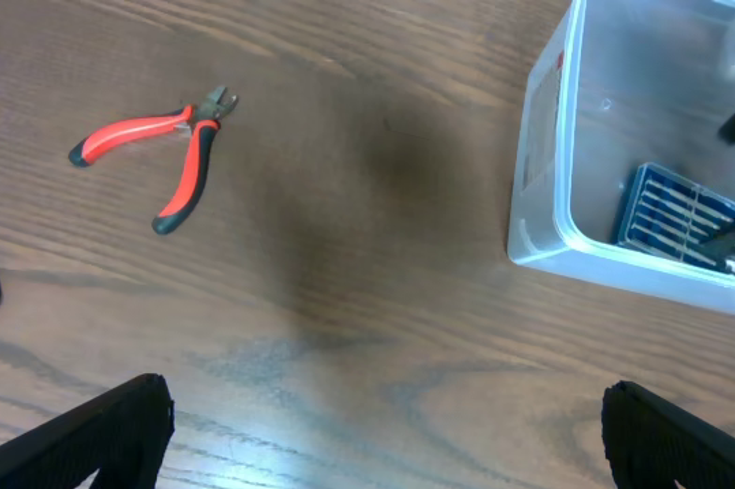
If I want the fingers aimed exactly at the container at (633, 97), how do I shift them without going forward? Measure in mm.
right 201mm, up 23mm
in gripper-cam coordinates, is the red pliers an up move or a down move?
up
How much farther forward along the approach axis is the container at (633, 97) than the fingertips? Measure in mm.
308mm
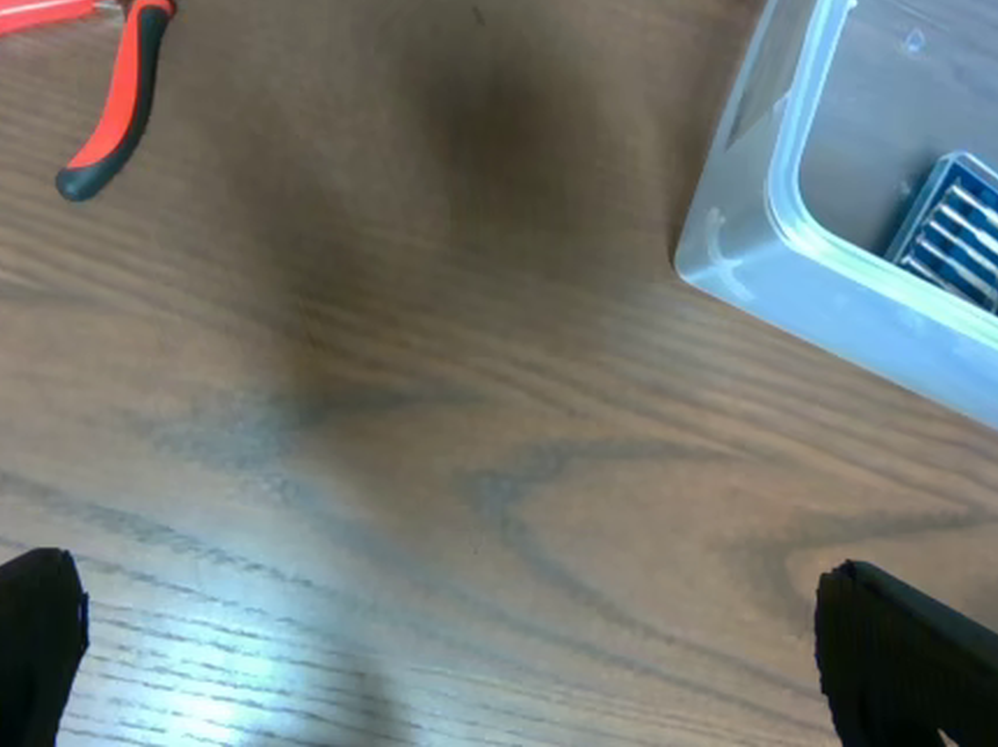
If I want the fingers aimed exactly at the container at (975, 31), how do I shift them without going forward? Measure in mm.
right 234mm, up 46mm
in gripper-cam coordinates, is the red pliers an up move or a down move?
up
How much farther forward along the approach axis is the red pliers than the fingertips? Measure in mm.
221mm
